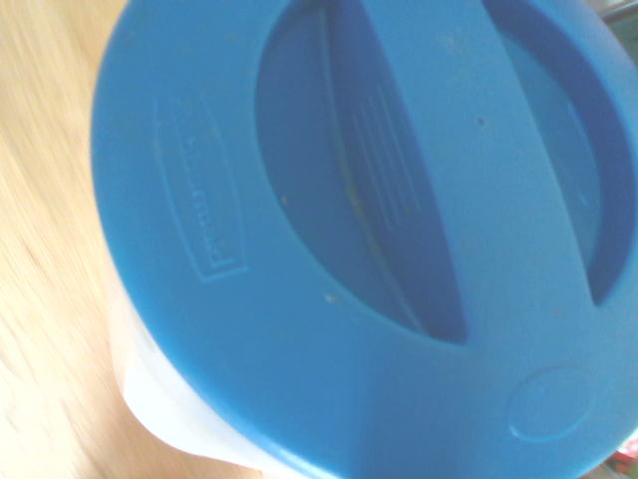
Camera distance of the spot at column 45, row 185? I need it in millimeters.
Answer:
377 mm
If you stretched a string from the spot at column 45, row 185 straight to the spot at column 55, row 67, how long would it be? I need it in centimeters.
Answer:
7.3 cm
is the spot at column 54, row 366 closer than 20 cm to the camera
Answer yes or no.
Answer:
no
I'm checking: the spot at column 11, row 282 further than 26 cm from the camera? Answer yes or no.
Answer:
yes
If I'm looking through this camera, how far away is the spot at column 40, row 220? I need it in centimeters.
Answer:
38.5 cm
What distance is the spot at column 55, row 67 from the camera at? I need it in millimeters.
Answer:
349 mm
